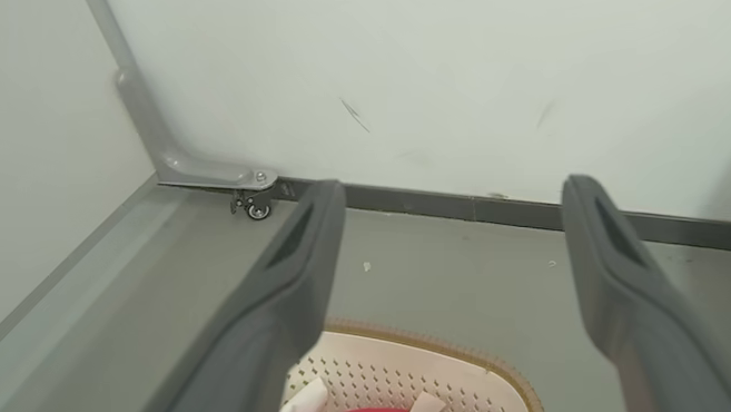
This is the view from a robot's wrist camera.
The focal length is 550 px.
Q: How far into the scene is the point at (x=241, y=375), counting from the camera? Round it.
A: 3 inches
Q: depth from camera for the point at (x=95, y=312)
Round it.
A: 32 inches
Q: what depth is the point at (x=131, y=42) at
Round it.
A: 32 inches
Q: Determine whether the point at (x=157, y=42) is positioned at a distance of less than 10 inches from the camera. Answer yes or no.
A: no
Q: Can you tell if the point at (x=651, y=341) is closer to the camera than the point at (x=86, y=186)? Answer yes or no.
A: yes
Q: I'd like the distance from the camera to the point at (x=17, y=212). Round it.
A: 28 inches
Q: Determine the distance from the point at (x=86, y=186) to the point at (x=17, y=212). Round it.
A: 4 inches
